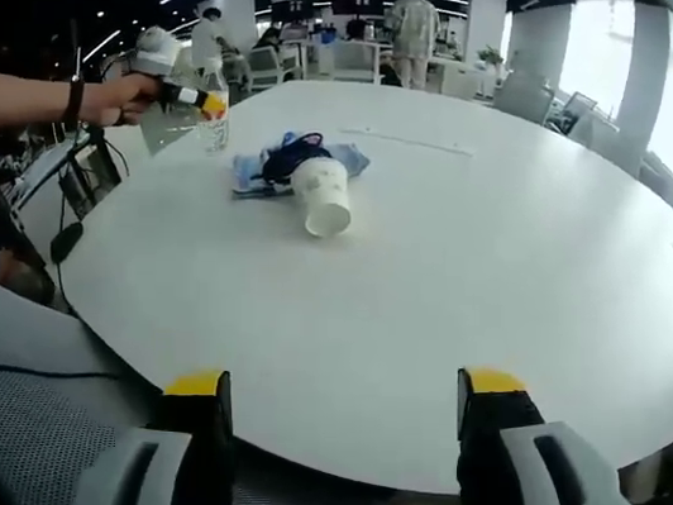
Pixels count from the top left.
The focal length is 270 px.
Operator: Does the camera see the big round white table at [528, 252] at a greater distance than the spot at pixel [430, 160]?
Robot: No
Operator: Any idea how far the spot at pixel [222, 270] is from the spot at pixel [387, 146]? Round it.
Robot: 39 cm
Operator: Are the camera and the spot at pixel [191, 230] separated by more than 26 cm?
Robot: Yes
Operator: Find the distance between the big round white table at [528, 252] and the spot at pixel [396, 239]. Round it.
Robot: 19 cm
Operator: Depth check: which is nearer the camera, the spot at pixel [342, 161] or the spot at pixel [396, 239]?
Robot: The spot at pixel [396, 239]
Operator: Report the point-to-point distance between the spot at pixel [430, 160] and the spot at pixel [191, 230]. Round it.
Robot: 42 cm
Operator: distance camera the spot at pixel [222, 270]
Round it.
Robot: 28 cm
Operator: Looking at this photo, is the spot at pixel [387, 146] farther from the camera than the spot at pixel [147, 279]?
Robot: Yes
